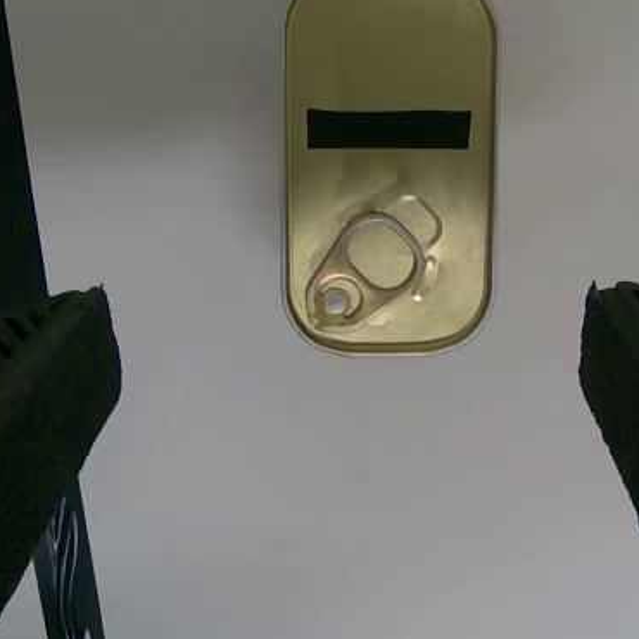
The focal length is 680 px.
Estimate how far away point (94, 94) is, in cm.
20.9
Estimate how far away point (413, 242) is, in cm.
18.1
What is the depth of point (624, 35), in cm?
23.0
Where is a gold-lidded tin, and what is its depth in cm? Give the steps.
Pixel: (391, 45)
Edge pixels: (285, 159), (494, 159)
Size in the image = 494 - 285 = 209 px
True size: about 5.5 cm
Distance from the camera = focal length * true size / size in the image = 680 * 5.5 / 209 = 17.9 cm
